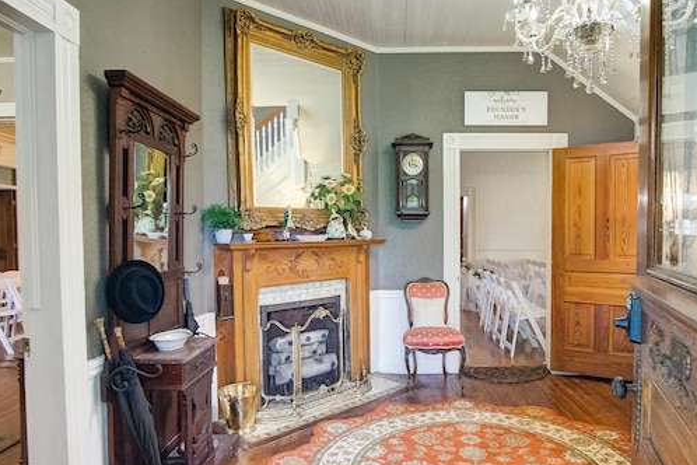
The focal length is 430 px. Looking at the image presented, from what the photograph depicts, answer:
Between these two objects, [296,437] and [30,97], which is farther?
[296,437]

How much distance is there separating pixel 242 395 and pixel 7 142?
6.21m

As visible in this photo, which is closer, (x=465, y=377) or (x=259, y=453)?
(x=259, y=453)

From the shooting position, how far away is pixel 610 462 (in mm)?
2378

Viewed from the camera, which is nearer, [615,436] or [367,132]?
[615,436]

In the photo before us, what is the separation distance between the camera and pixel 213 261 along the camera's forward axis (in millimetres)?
3142

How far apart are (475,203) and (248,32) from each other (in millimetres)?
4891

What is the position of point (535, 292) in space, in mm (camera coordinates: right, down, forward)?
(2683, 854, 5933)

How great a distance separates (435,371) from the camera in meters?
4.07

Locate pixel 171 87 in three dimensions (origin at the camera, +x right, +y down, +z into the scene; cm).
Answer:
(-108, -89, 272)

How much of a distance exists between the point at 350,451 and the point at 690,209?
2364mm

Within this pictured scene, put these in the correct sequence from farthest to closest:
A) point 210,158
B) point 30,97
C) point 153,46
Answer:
point 210,158 > point 153,46 > point 30,97

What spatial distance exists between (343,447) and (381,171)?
8.12ft

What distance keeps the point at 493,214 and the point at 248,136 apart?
4.94m

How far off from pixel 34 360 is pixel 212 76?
7.22ft

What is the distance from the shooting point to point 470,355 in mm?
4680

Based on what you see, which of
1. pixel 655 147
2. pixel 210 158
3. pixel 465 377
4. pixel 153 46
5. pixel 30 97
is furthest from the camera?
pixel 465 377

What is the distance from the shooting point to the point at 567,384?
3733 mm

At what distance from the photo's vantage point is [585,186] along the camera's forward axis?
3.85 m

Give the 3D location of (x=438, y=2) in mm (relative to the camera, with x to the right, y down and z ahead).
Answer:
(708, -1786, 3307)

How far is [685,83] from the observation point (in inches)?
35.4

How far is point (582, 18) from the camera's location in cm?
241

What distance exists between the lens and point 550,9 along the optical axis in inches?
129
